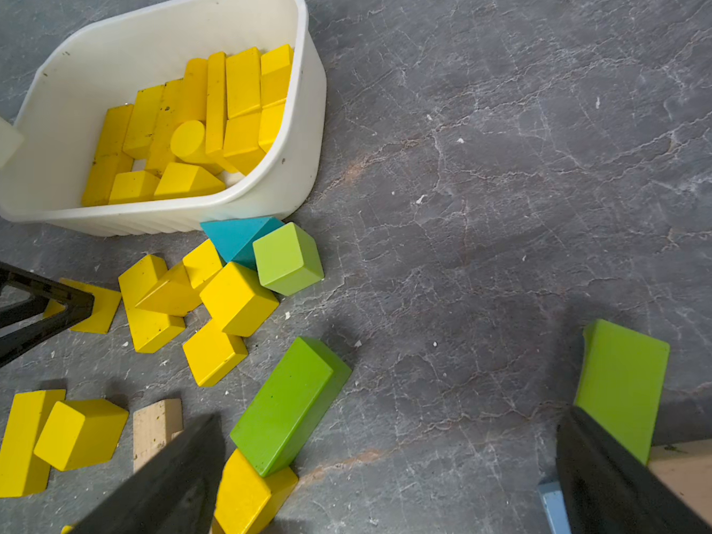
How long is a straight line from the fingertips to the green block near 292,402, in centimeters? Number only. 11.4
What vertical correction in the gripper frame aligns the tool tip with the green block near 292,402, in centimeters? 7.2 down
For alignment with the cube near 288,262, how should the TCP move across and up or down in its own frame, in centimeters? 6.0 to the left, 2.1 down
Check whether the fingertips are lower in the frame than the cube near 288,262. yes
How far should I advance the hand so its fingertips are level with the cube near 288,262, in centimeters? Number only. 12.4
